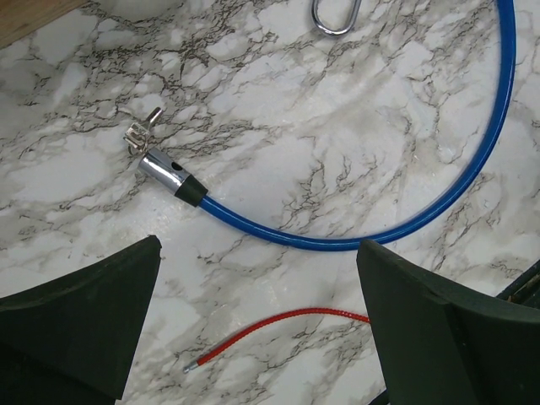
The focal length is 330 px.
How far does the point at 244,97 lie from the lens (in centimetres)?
31.4

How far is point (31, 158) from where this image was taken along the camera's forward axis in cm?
28.7

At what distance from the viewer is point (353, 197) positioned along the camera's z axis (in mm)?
329

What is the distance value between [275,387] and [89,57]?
1.154 ft

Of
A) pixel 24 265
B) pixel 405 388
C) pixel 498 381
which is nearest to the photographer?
pixel 498 381

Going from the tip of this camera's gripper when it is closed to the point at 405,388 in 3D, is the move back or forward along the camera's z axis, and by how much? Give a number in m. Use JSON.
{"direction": "back", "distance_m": 0.050}

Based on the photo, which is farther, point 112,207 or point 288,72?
point 288,72

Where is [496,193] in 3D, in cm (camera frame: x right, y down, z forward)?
(24.1, -1.4, 35.2)

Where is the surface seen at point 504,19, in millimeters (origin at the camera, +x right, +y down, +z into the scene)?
(249, -200, 351)

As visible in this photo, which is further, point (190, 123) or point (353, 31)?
point (353, 31)

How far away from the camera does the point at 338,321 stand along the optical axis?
12.82 inches

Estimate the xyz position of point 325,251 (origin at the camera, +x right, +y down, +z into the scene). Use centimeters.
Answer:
(5.1, 4.3, 31.8)

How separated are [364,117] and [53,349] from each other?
0.32m

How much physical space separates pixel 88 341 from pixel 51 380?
0.049ft

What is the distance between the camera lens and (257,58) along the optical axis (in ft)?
1.04

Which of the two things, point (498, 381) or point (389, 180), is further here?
point (389, 180)

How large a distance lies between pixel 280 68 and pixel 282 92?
0.076 ft

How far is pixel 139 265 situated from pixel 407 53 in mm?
336

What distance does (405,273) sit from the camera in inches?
3.99

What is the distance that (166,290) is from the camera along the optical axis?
30.3cm

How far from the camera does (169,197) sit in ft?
0.99

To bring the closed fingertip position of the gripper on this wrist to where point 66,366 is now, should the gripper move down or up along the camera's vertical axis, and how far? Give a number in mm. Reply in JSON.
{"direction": "down", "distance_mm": 22}

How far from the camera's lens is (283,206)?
1.045 feet

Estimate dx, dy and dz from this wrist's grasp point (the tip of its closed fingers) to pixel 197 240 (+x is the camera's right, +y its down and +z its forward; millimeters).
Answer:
(-63, 13, 158)

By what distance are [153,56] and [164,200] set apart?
13.3cm

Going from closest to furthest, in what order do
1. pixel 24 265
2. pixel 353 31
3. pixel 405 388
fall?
1. pixel 405 388
2. pixel 24 265
3. pixel 353 31

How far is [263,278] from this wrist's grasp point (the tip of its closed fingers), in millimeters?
174
